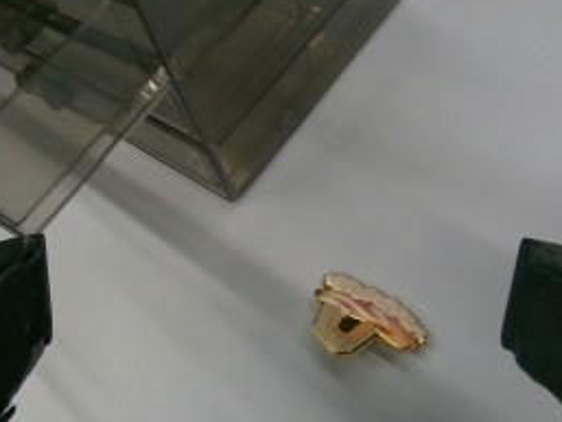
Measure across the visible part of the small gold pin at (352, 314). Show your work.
Physical size ≈ 3.0 cm
Edges: (318, 314), (412, 314)
Size in the image = 412 − 318 = 94 px
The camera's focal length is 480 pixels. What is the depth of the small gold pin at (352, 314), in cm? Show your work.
Depth = focal length × physical size / size in the image = 480 × 3.0 / 94 = 15.3 cm
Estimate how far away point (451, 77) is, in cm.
19.8
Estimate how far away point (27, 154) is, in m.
0.114
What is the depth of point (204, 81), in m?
0.145
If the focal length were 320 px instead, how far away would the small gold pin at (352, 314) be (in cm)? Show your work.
Depth = focal length × physical size / size in the image = 320 × 3.0 / 94 = 10.2 cm
